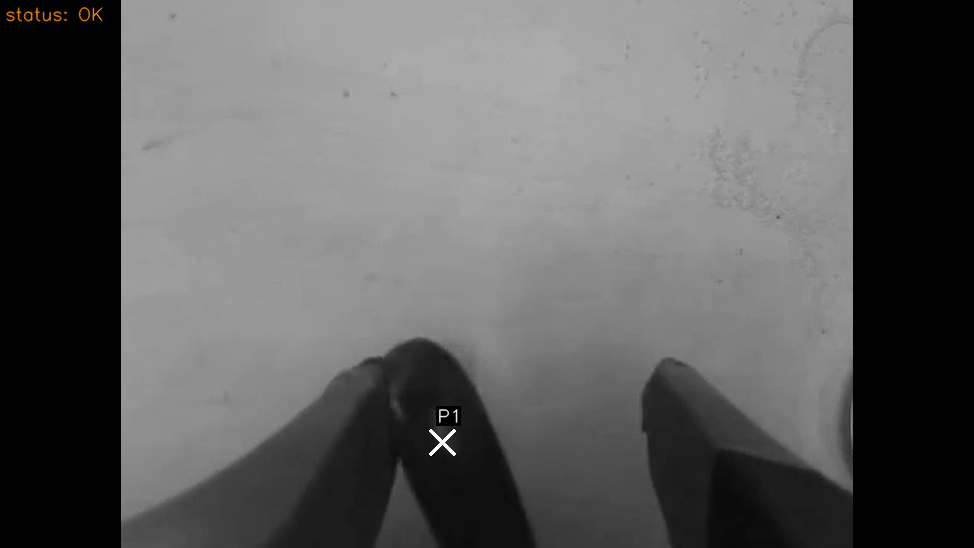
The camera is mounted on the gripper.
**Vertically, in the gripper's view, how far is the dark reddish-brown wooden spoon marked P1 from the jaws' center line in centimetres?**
0.6cm down

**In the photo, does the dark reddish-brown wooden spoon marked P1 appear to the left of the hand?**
yes

